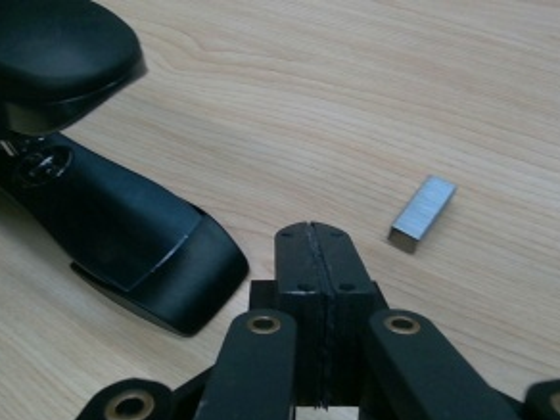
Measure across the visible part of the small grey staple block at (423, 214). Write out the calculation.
Physical size ≈ 1.3 cm
Edges: (408, 202), (434, 222)
Size in the image = sqrt((434 - 408)^2 + (222 - 202)^2) = 33 px
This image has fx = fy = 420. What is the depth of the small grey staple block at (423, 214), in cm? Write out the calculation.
Distance from the camera = focal length * physical size / size in the image = 420 * 1.3 / 33 = 16.5 cm
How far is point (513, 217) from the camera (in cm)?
17.9
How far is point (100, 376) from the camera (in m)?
0.15
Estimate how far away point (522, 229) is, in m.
0.17
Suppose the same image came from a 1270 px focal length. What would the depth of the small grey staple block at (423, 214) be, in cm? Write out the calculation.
Distance from the camera = focal length * physical size / size in the image = 1270 * 1.3 / 33 = 50.0 cm
